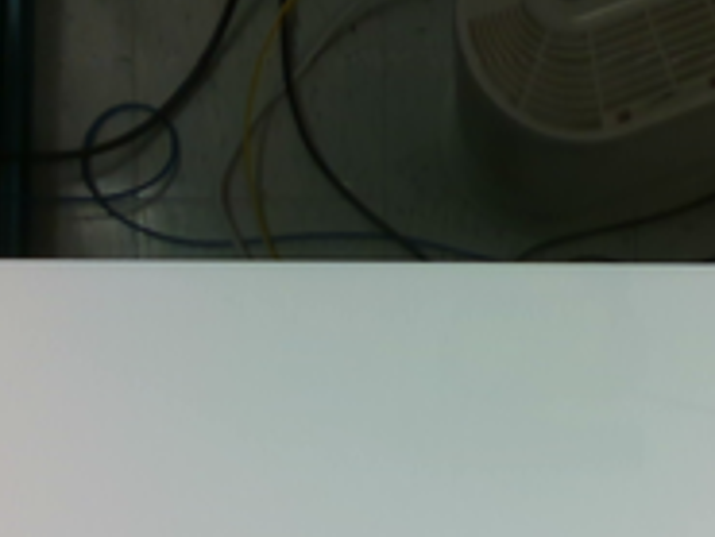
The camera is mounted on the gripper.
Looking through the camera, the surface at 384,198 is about 146.5 cm away.
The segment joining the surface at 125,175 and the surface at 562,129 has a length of 67.3 cm.
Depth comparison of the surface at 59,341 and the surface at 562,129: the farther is the surface at 562,129.
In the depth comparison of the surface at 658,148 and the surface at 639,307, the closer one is the surface at 639,307.
